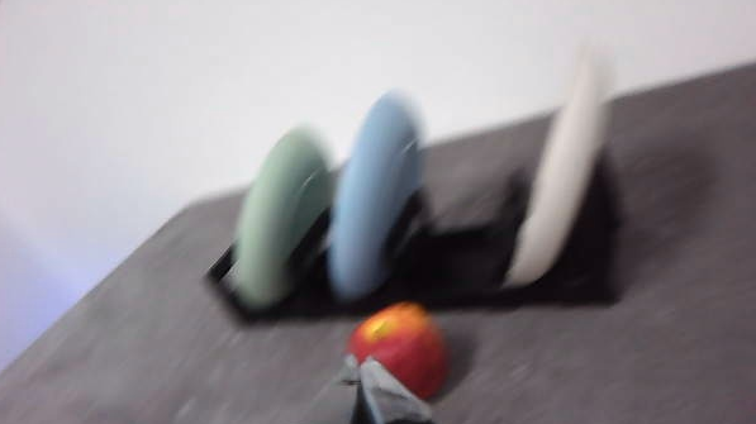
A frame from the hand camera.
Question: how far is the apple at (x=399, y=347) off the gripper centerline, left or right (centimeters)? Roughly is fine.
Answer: right 3

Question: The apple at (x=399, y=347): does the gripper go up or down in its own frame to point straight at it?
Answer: down

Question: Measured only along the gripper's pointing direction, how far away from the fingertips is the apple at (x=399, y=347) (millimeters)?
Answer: 245

